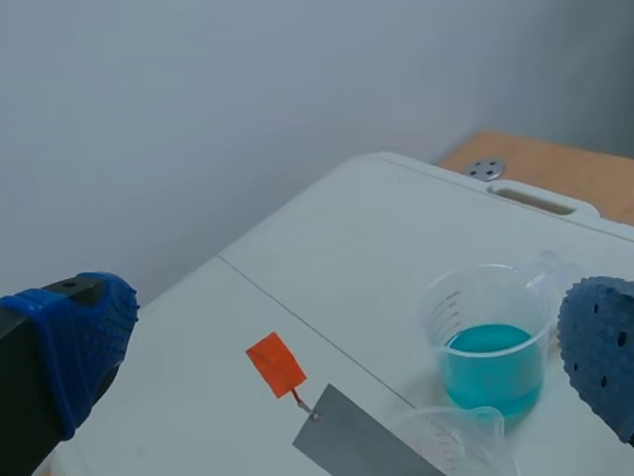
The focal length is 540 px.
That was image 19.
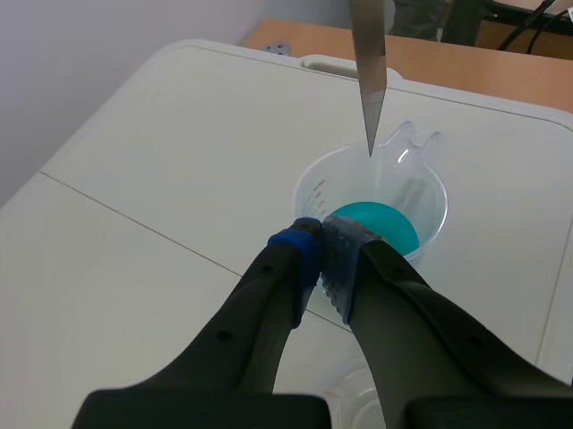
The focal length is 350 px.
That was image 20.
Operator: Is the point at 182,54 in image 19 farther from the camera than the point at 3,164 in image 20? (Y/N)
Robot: Y
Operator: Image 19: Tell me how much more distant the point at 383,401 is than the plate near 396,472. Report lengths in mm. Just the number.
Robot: 127
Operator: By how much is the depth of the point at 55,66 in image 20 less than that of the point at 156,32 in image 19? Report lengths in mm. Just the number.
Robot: 181
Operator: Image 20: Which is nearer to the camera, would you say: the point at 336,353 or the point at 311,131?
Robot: point at 336,353
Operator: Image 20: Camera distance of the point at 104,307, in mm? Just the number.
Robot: 316
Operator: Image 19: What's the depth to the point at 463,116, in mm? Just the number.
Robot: 1031
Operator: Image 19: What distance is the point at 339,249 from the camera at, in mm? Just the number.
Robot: 626
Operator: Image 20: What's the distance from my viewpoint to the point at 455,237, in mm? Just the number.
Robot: 286
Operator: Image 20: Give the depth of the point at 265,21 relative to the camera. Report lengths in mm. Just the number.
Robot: 830
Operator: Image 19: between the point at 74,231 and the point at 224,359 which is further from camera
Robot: point at 74,231
